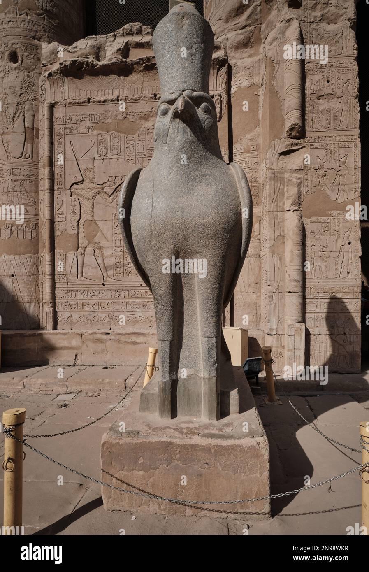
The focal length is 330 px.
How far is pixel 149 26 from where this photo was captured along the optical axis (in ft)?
24.6

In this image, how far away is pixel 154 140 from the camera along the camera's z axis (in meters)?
2.85

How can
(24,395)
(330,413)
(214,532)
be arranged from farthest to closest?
1. (24,395)
2. (330,413)
3. (214,532)

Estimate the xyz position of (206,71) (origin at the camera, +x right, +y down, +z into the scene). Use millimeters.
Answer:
(181, -1777, 2771)

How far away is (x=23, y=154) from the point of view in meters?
7.26

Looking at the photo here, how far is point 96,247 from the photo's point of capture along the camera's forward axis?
725 cm

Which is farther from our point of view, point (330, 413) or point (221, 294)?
point (330, 413)

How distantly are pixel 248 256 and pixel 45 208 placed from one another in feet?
14.6

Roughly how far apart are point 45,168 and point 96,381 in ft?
15.4

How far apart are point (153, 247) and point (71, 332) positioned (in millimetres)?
4977

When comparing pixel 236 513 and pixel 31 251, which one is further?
pixel 31 251

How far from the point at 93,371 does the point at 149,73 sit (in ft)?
20.5

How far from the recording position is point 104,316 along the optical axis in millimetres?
7227

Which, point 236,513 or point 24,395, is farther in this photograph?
point 24,395

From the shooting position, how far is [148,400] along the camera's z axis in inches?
114

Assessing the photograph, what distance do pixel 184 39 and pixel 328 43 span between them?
4721 millimetres

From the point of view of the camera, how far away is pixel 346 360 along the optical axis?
19.2 ft

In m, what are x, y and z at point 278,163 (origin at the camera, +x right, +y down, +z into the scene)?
(1.70, -2.21, 6.06)

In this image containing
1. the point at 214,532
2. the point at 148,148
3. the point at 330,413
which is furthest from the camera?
the point at 148,148

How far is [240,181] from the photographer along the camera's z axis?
2.70 m

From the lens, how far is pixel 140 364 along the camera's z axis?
6.80 m

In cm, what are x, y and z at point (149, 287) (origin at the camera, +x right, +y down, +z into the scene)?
(-30, 1, 294)

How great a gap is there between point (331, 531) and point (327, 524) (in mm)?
61
